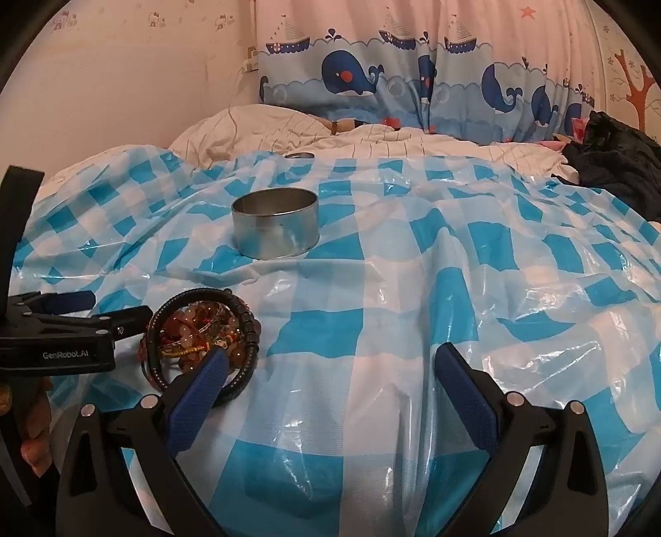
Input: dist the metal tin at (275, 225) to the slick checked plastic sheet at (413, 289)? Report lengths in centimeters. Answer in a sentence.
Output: The slick checked plastic sheet at (413, 289) lies at a distance from the metal tin at (275, 225) of about 14.0 cm.
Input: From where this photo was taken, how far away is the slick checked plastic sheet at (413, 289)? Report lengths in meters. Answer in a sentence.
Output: The slick checked plastic sheet at (413, 289) lies at roughly 0.189 m from the camera.
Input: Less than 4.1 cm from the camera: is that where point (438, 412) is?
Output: no
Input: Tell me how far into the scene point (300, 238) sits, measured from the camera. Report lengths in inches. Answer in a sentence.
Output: In camera coordinates, point (300, 238) has a depth of 10.2 in.
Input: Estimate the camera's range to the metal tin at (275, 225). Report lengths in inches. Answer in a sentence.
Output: The metal tin at (275, 225) appears at a camera distance of 9.4 in.
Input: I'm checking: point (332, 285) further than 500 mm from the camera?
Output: no
